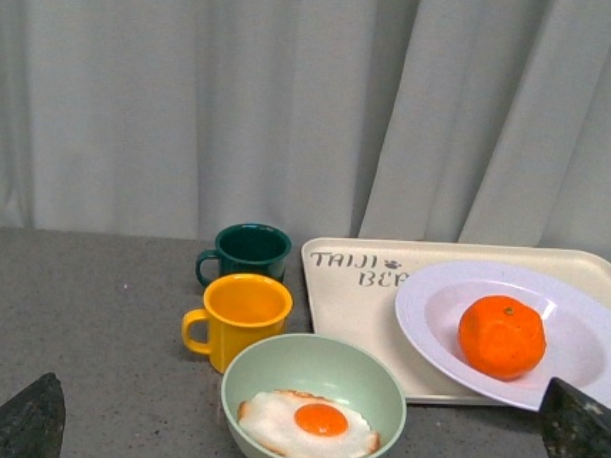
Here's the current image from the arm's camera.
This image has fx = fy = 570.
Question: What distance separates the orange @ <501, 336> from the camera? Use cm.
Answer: Somewhere near 49.2 centimetres.

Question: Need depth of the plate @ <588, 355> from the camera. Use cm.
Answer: That's 55.0 centimetres.

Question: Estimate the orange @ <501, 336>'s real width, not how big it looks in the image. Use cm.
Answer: Somewhere near 7.6 centimetres.

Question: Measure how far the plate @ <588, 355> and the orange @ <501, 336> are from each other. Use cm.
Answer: I get 12.8 centimetres.

